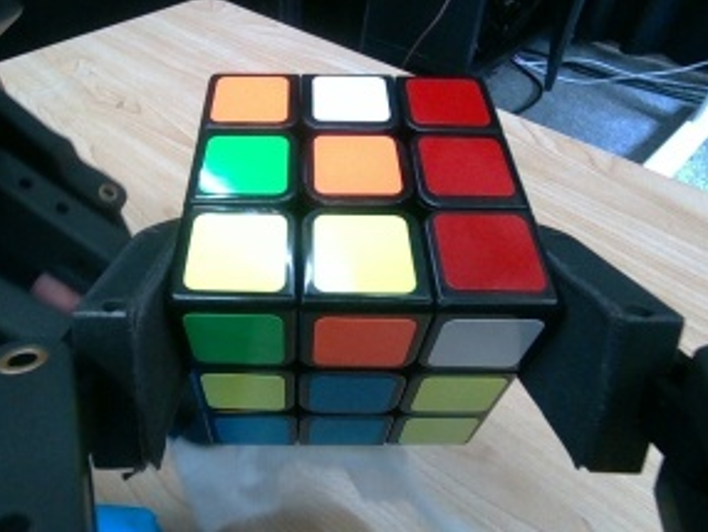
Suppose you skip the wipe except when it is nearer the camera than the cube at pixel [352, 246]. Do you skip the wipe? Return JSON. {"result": "yes"}
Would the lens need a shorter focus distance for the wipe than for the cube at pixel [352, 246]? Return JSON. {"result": "no"}
